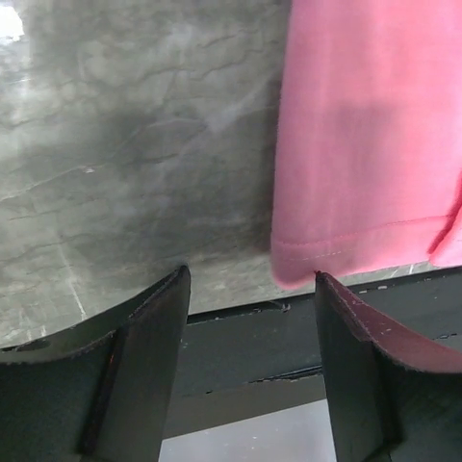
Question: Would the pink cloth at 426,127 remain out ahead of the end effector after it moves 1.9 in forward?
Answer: no

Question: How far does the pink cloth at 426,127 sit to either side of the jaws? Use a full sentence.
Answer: The left/right gap between the gripper fingers and the pink cloth at 426,127 measures 0.060 m to the right.

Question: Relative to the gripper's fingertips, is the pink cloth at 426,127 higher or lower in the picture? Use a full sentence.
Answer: The pink cloth at 426,127 is higher in the picture.

